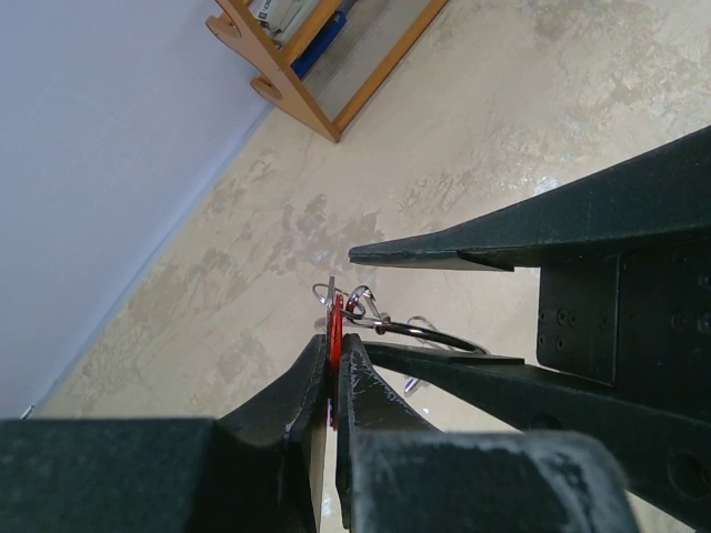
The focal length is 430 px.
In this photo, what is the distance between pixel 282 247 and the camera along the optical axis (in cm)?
59.6

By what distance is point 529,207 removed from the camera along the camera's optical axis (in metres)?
0.121

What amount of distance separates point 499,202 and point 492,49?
0.215 meters

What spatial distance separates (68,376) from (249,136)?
1.612ft

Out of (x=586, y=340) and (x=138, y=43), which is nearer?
(x=586, y=340)

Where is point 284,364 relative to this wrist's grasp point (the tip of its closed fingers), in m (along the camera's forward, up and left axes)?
(0.398, -0.095, 0.088)

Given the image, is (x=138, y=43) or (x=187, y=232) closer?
(x=138, y=43)

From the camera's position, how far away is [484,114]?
53.1 centimetres

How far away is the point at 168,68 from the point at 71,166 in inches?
7.13

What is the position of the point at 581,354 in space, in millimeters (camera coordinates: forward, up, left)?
(141, -28, -72)

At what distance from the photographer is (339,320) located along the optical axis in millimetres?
125

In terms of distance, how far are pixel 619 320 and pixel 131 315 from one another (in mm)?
707

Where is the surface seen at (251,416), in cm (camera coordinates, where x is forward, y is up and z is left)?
(8.0, -2.7, 2.0)

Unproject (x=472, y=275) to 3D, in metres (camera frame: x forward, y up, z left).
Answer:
(0.484, -0.006, -0.125)

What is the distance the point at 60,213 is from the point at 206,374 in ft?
0.973

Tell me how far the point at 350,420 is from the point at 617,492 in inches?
2.07

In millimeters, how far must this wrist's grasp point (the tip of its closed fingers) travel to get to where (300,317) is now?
416

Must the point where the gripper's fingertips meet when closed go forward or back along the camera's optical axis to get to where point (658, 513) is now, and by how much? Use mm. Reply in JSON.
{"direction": "forward", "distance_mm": 219}

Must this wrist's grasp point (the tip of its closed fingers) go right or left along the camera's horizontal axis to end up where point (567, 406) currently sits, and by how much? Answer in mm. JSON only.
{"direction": "right", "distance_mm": 60}

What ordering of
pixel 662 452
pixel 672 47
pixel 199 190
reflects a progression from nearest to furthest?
pixel 662 452 < pixel 672 47 < pixel 199 190

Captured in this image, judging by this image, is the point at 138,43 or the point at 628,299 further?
the point at 138,43

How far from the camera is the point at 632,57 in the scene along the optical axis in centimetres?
47.9

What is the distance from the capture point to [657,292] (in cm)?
11.1

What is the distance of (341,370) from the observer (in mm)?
111

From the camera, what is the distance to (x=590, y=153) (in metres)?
0.470

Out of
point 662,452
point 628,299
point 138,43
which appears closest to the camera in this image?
point 662,452

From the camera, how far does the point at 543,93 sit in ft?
1.669
